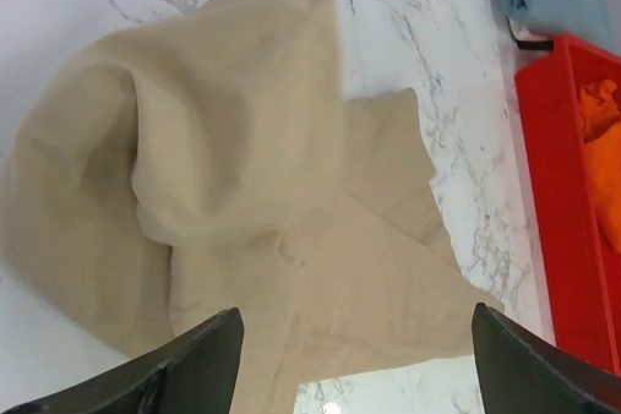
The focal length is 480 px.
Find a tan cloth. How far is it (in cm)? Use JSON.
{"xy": [185, 179], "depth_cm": 24.8}
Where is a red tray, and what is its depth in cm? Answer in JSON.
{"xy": [606, 334], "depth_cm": 55.6}
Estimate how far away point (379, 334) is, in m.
0.42
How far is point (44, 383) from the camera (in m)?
0.26
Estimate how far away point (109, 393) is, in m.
0.08
